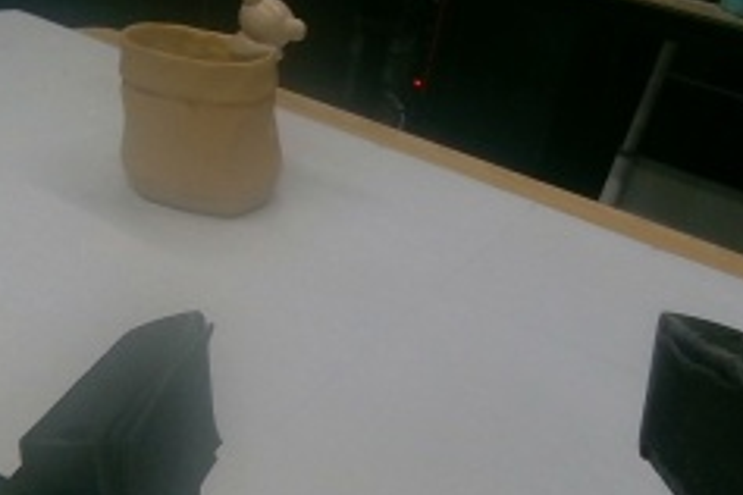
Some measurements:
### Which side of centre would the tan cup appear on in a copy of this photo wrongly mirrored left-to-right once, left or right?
right

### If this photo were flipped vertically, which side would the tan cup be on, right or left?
left

